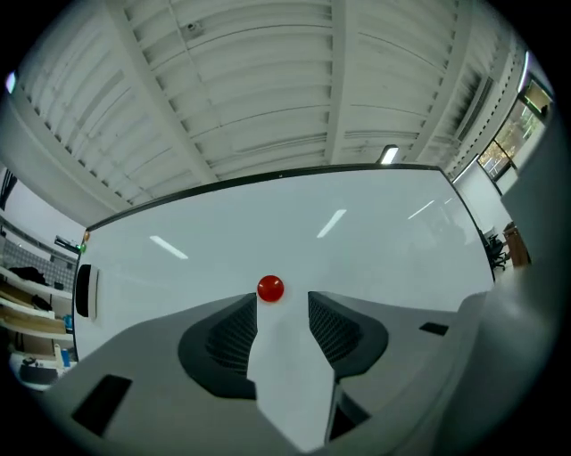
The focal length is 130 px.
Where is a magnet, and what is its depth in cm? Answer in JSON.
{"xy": [270, 288], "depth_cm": 14.2}
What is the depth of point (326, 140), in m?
1.413
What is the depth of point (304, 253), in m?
0.165
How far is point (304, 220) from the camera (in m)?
0.188
